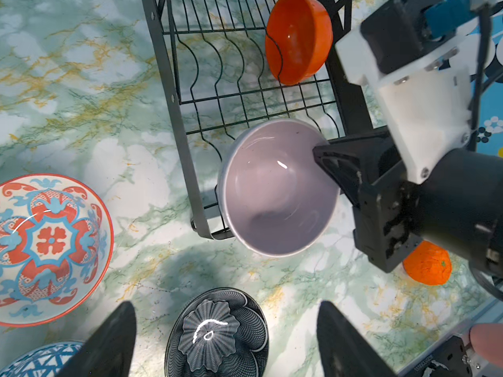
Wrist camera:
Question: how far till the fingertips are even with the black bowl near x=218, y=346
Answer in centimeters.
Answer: about 13.1 centimeters

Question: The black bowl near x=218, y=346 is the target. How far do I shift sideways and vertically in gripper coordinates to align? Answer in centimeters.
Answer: left by 0.3 centimeters and down by 23.8 centimeters

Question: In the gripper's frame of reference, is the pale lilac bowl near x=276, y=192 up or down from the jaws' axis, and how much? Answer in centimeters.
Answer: down by 5.9 centimeters

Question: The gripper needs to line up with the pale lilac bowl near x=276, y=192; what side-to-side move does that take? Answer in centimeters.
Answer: right by 5.7 centimeters

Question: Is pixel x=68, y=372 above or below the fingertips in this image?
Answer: below

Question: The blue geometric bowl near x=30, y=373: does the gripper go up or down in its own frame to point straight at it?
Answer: down

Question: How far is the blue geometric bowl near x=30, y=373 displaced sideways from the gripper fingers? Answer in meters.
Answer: left by 0.157 meters

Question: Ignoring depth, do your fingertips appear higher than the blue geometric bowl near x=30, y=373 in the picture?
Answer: yes

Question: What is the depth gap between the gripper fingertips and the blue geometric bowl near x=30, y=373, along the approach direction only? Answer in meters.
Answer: about 0.061 meters

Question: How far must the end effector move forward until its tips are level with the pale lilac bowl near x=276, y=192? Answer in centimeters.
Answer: about 17.0 centimeters

